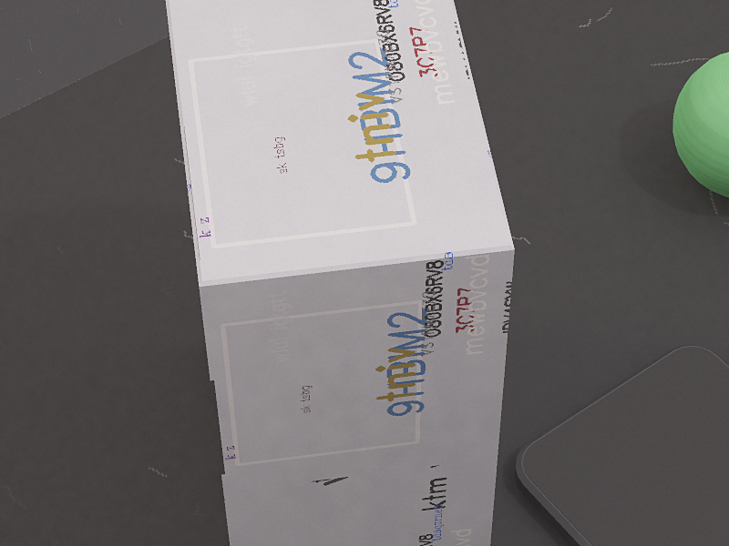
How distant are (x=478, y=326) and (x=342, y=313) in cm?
3.2

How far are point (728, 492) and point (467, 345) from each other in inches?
5.19

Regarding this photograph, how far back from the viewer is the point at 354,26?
0.464 metres

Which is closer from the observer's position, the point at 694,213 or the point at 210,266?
the point at 210,266

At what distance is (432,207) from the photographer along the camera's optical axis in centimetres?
43.0

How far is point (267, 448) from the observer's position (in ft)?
1.541

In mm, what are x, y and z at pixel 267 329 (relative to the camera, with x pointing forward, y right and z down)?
(433, -21, 12)

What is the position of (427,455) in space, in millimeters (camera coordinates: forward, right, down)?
(482, 15, 44)

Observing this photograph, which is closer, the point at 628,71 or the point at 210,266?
the point at 210,266

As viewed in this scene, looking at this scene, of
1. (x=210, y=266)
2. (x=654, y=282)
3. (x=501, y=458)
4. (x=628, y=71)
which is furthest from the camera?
(x=628, y=71)

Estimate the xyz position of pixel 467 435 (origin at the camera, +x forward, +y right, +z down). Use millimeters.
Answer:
(478, 25, 39)

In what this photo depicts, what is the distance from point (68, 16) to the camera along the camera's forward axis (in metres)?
1.587

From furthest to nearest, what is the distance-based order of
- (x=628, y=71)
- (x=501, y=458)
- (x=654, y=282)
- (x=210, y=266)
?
(x=628, y=71) → (x=654, y=282) → (x=501, y=458) → (x=210, y=266)

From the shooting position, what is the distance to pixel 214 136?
17.45 inches

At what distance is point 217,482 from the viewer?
1.835 feet

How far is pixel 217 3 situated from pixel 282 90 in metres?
0.033

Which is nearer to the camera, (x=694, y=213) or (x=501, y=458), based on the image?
(x=501, y=458)

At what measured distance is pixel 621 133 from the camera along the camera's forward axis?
64.0 cm

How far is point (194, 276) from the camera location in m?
0.605

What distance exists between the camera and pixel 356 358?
447 millimetres

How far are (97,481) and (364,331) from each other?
0.149m

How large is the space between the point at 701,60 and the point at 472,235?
0.258 m
